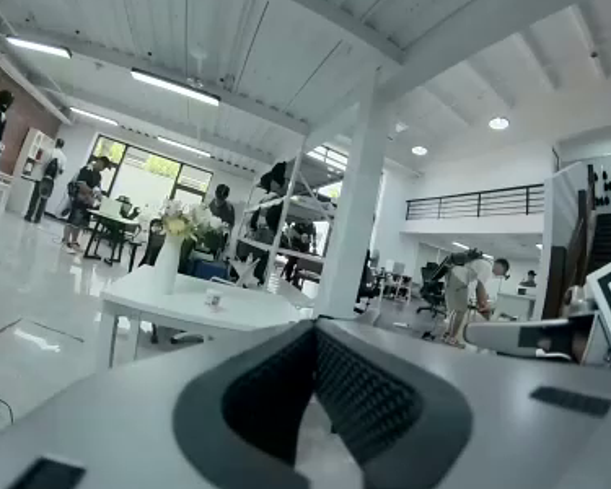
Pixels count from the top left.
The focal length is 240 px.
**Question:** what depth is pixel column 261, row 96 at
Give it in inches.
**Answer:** 114.4 inches

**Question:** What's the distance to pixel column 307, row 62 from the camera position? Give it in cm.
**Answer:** 208.8 centimetres

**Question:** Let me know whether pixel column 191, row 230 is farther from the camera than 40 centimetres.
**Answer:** yes

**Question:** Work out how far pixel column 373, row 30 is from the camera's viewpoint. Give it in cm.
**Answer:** 146.9 centimetres

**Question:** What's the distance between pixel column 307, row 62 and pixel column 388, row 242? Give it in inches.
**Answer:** 168.1 inches

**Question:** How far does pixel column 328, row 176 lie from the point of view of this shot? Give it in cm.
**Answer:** 247.3 centimetres

